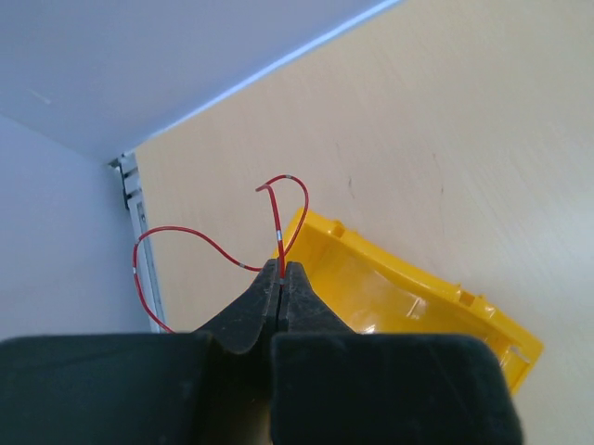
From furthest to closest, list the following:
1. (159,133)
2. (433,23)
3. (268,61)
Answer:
(159,133) → (268,61) → (433,23)

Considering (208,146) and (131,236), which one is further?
(131,236)

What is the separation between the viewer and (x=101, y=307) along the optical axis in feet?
1.18

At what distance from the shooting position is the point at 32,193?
341 mm

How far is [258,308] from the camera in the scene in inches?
3.68

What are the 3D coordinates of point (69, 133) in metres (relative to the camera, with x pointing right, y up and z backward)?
(-0.252, 0.103, -0.392)

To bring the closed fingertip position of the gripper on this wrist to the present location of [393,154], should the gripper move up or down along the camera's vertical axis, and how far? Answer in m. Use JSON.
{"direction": "up", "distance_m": 0.082}

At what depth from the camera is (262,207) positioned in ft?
1.17

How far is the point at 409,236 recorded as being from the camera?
0.997 ft

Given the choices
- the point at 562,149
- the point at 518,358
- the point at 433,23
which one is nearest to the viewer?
the point at 518,358

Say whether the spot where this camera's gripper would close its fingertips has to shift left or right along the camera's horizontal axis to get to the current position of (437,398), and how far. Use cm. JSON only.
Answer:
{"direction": "right", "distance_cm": 1.7}

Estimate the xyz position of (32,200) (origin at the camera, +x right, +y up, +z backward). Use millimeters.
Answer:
(-251, 25, -337)

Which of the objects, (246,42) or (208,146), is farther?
(208,146)

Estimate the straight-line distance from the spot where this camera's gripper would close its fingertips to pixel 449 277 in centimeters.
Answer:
18.6

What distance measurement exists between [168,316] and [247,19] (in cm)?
29.8

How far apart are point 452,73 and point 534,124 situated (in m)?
0.08

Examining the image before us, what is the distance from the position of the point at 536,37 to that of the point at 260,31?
249mm

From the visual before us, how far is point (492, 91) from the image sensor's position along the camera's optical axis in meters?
0.31

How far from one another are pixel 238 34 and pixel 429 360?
0.38 metres

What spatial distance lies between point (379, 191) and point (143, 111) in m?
0.27

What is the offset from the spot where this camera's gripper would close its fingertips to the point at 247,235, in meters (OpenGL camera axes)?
(-0.045, 0.008, -0.205)

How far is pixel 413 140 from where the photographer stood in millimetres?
323

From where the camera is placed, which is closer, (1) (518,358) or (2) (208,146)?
(1) (518,358)

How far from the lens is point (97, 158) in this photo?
44.1cm

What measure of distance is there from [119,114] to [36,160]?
0.09m

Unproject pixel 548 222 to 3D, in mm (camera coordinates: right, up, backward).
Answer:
(189, 4, -273)

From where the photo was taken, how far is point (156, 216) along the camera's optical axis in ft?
1.30
